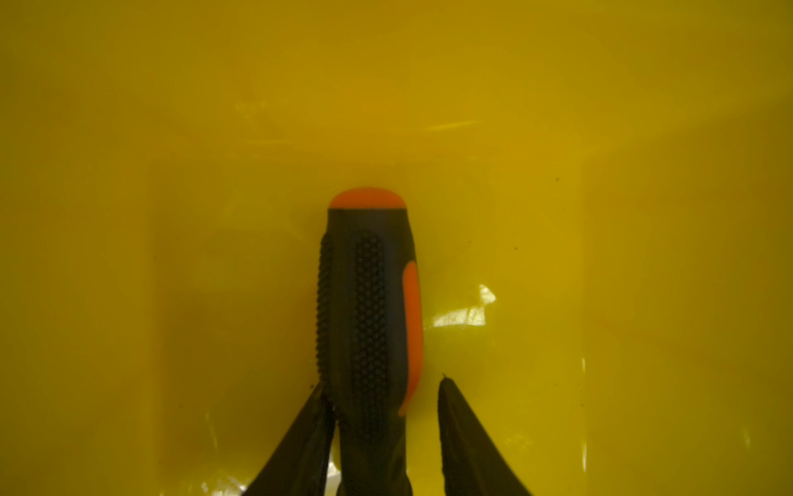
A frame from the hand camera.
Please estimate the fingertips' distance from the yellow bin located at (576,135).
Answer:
Close to 0.107 m.
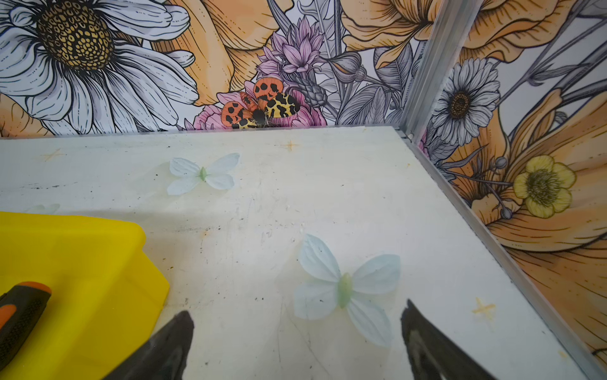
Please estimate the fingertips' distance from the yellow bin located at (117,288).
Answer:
Close to 0.116 m.
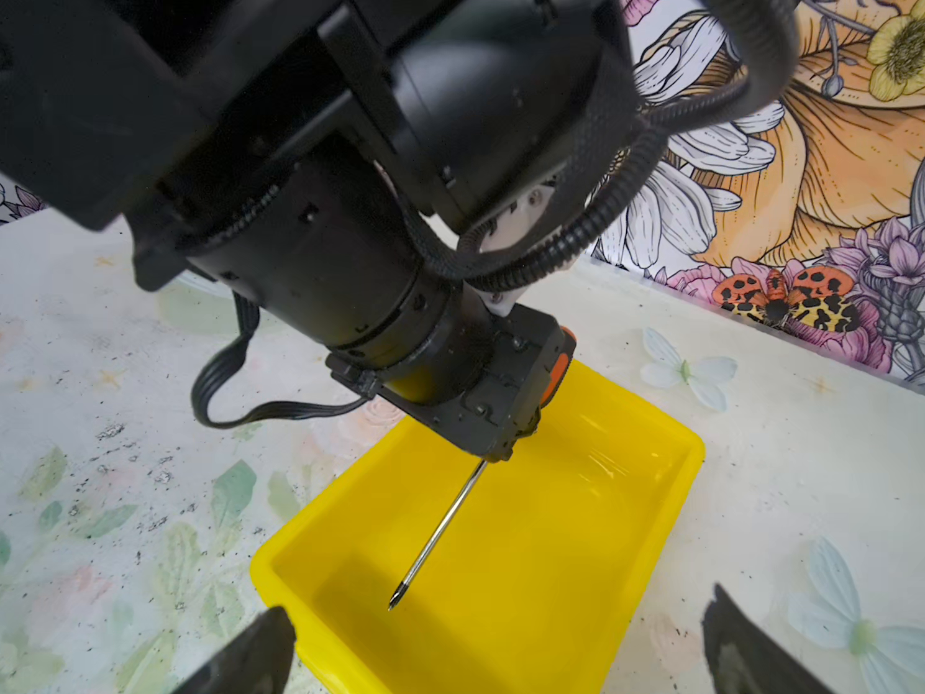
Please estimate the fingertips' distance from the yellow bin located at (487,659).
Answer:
Close to 0.205 m.
